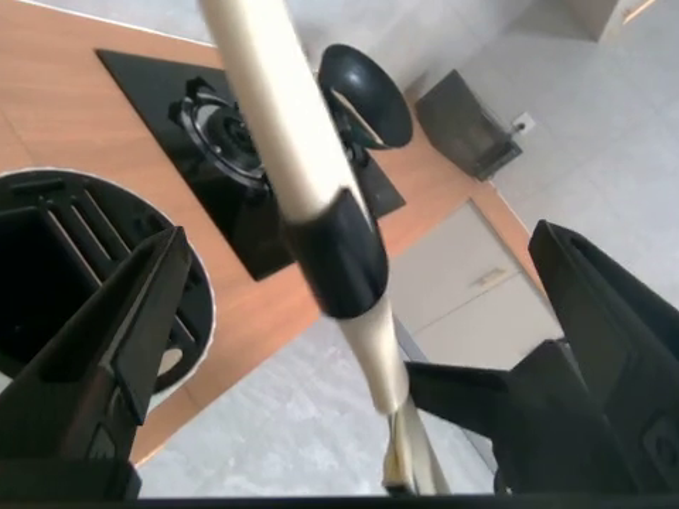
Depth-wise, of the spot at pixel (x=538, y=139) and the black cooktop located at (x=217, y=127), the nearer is the black cooktop located at (x=217, y=127).
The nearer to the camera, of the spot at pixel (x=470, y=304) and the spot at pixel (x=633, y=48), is the spot at pixel (x=633, y=48).
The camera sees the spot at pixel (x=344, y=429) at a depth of 1.84 metres.
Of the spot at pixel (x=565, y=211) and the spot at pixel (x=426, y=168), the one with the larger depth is the spot at pixel (x=565, y=211).
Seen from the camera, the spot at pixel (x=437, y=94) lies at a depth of 1.62 metres.
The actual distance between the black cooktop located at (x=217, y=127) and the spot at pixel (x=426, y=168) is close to 0.84 metres.
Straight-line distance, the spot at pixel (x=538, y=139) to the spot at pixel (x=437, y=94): 0.39 metres.
